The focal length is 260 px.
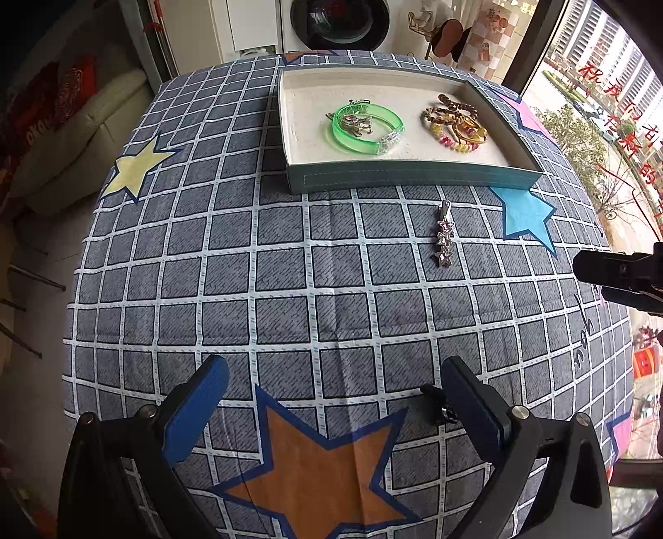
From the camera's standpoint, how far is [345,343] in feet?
0.56

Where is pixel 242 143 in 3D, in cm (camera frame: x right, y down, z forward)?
(-10.0, -15.1, 23.5)

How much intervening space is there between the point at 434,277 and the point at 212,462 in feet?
0.73

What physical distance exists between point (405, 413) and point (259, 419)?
10.1 centimetres

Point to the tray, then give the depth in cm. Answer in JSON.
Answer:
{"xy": [414, 176], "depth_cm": 20.7}

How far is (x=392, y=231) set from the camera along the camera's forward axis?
203 mm

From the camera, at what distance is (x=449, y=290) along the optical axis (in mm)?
187

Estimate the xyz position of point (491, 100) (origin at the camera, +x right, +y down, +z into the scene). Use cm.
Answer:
(29.0, -33.7, 31.3)

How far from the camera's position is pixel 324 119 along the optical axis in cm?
24.6

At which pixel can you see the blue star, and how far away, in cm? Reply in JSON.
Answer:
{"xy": [524, 214], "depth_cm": 22.3}

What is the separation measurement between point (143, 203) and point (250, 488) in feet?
0.93

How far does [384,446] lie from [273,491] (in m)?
0.09

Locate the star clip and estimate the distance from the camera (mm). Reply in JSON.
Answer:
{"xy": [444, 243], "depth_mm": 195}

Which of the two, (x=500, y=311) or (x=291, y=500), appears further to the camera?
(x=500, y=311)

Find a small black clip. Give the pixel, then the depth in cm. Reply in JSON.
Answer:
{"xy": [439, 404], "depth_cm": 15.6}

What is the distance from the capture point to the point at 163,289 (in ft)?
0.58

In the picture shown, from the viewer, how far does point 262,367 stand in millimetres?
163

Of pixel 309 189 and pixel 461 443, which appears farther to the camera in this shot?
pixel 309 189

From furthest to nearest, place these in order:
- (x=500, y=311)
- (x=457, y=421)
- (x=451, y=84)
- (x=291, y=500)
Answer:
(x=451, y=84)
(x=500, y=311)
(x=457, y=421)
(x=291, y=500)

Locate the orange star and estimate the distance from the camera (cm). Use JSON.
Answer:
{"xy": [315, 469], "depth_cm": 14.2}

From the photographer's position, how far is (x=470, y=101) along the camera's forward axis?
0.28 metres

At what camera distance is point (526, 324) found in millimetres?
181

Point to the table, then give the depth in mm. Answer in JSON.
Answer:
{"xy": [290, 290], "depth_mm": 181}
